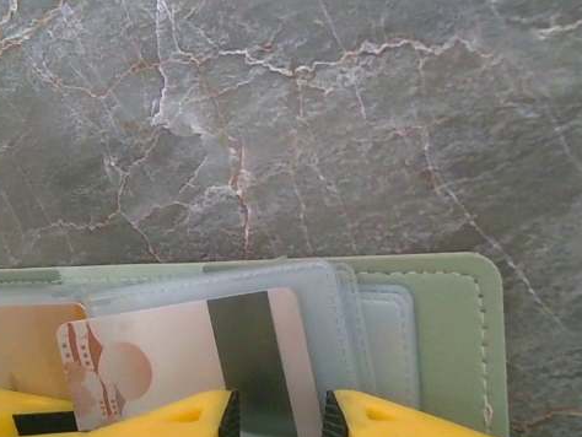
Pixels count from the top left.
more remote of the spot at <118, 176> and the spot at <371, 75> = spot at <118, 176>
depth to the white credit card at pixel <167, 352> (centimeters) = 10
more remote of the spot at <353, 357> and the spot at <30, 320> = spot at <30, 320>
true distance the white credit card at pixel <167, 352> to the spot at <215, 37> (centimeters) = 7
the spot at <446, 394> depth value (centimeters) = 9
